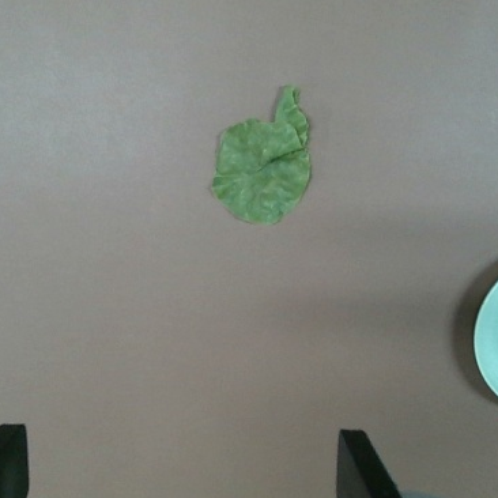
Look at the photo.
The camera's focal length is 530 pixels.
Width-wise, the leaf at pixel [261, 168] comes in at 10 cm.
